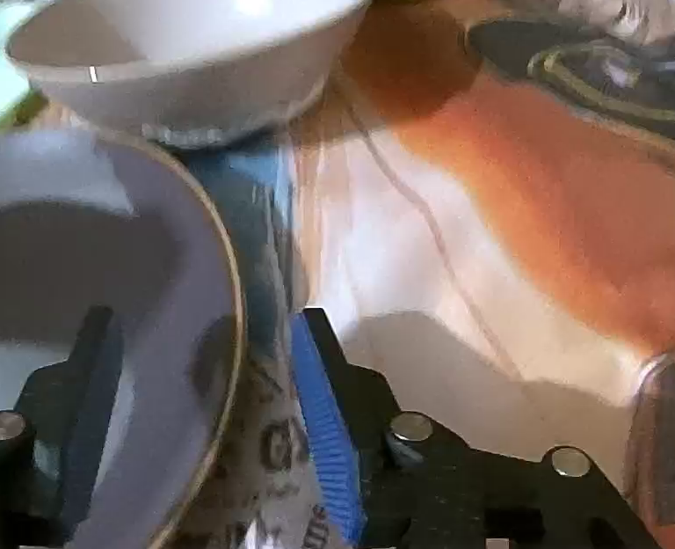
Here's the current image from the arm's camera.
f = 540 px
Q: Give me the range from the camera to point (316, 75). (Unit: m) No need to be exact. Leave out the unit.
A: 0.18
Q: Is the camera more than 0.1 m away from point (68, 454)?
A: no
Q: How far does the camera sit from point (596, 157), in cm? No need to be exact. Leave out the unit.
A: 18
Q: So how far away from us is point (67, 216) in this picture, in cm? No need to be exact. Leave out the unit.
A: 16
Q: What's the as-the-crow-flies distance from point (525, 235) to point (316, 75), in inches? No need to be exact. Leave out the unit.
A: 3
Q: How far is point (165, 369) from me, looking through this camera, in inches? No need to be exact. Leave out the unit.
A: 5
